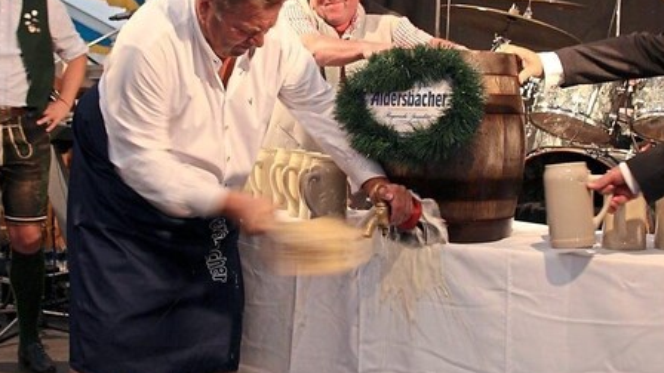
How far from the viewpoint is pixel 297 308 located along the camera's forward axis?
2454 millimetres

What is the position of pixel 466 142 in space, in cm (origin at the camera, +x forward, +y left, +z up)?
(213, -31, 10)

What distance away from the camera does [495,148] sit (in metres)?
2.17

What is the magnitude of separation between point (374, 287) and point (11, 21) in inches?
91.8

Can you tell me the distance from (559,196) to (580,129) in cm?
202

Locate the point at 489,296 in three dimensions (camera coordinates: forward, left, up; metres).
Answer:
(2.14, -0.36, -0.25)

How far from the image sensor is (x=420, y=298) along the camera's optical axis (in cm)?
221

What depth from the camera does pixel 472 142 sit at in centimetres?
215

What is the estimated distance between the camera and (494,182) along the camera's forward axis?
219 cm

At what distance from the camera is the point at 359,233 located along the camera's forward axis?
2.13 meters

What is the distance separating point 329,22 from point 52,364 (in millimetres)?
2078

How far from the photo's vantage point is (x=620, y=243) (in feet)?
6.98

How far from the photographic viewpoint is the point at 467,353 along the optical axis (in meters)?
2.17

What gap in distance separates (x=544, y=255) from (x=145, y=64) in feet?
3.22

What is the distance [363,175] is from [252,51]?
41 cm

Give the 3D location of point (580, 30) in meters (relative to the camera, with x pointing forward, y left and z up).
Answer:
(4.97, -1.33, 0.84)

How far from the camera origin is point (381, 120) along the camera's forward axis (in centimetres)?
219

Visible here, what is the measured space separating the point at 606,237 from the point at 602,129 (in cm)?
188
